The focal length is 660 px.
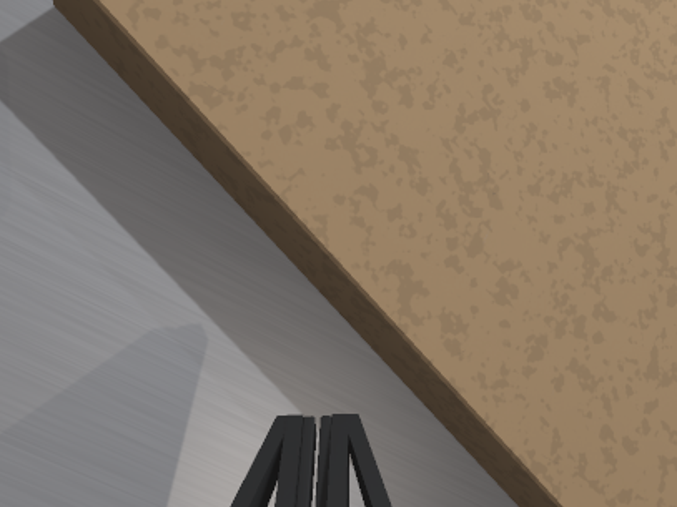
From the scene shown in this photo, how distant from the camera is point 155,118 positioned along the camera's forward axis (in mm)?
180

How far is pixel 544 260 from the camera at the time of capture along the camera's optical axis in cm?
18.1

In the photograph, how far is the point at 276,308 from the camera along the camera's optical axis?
0.18 meters

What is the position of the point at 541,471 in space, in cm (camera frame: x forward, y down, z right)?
(17.1, 5.6, 5.2)

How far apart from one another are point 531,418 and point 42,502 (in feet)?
0.40

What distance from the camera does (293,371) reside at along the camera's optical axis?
182mm

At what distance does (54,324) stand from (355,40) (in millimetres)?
104

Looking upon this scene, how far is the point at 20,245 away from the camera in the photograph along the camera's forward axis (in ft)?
0.54

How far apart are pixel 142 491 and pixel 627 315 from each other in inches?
5.46

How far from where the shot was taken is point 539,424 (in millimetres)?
173

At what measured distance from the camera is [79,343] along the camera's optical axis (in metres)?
0.17

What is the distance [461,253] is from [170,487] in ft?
0.31

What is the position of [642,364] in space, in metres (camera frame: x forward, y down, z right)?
(0.186, 0.031, 0.086)

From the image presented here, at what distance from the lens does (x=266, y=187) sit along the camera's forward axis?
158mm
